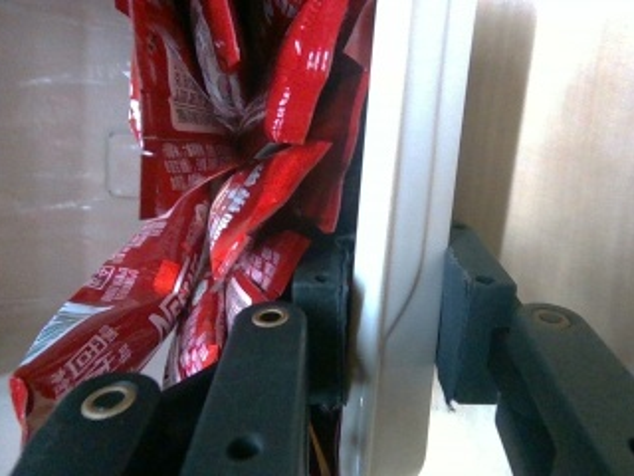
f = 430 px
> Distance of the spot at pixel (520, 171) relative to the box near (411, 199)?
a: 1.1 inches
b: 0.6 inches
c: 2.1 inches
c
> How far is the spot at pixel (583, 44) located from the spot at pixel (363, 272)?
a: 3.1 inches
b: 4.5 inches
a
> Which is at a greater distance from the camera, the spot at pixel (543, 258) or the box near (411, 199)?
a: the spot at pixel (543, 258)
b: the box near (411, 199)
a
